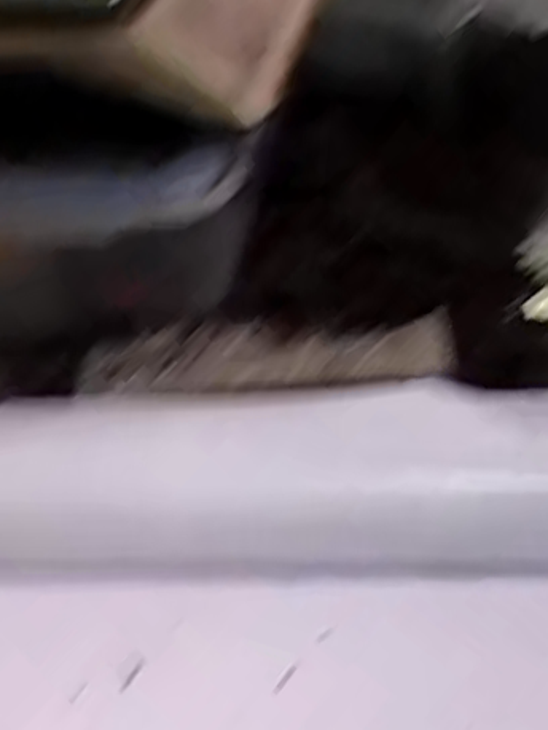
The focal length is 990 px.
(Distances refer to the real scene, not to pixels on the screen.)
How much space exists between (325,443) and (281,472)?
0.114 ft

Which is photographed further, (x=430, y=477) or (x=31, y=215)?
(x=31, y=215)

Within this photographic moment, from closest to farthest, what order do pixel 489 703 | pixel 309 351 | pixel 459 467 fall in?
1. pixel 489 703
2. pixel 459 467
3. pixel 309 351

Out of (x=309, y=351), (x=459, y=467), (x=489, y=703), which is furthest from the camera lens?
(x=309, y=351)

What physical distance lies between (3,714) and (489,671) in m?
0.289

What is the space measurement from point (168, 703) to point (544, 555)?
0.834 feet

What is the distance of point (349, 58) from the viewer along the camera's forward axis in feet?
3.184

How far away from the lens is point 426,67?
1.173 m

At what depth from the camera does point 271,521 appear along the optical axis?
639 mm

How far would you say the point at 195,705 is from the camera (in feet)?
1.918

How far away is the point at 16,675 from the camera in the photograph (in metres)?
0.575

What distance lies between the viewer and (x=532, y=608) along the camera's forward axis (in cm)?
59.2

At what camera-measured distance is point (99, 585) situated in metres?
0.616

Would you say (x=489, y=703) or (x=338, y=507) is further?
(x=338, y=507)

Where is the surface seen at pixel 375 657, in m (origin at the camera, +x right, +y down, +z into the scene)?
(0.062, 0.180, 0.593)

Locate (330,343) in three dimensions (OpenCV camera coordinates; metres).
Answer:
(0.048, -0.017, 0.846)

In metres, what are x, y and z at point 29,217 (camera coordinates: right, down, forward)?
(-0.196, -0.116, 0.830)

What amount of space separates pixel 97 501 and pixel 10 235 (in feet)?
0.941

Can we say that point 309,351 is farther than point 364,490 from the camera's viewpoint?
Yes

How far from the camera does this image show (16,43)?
819mm

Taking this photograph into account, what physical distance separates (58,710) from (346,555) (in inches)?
7.91

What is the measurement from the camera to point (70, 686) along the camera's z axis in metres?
0.575

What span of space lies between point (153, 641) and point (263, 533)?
0.100m
